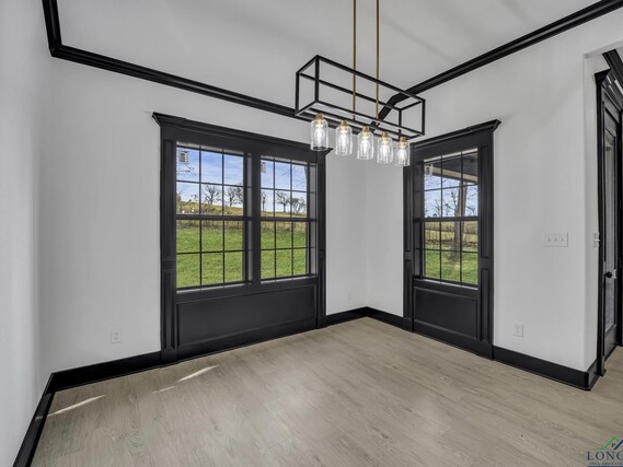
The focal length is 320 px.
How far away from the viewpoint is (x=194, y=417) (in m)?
2.20

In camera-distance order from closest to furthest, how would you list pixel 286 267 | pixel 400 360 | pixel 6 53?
pixel 6 53 < pixel 400 360 < pixel 286 267

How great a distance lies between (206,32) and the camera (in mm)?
2646

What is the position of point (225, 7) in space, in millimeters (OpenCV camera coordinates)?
(-663, -1734, 2420)

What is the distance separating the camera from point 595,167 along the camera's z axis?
8.77 feet

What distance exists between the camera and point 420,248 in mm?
3915

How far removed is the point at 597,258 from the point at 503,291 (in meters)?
0.78

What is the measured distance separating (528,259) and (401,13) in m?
2.40

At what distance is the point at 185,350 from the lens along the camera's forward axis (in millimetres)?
3121

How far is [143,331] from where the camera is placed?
2.92 meters

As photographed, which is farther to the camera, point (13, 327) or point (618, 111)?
point (618, 111)

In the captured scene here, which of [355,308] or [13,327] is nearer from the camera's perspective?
[13,327]

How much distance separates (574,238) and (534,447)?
1.65m

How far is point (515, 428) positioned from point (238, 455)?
5.78 feet

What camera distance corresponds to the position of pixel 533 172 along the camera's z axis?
2.83 m

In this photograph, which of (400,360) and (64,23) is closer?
(64,23)

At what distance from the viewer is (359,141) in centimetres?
207

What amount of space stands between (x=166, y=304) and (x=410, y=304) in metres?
2.80

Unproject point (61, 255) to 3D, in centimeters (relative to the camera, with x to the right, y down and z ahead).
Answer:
(-200, 18, 254)

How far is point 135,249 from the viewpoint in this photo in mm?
2865

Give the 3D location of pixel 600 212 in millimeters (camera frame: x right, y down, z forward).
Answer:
(2512, -179, 2730)

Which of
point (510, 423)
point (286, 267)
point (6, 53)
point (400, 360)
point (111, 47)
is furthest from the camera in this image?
point (286, 267)

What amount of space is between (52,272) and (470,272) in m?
3.85
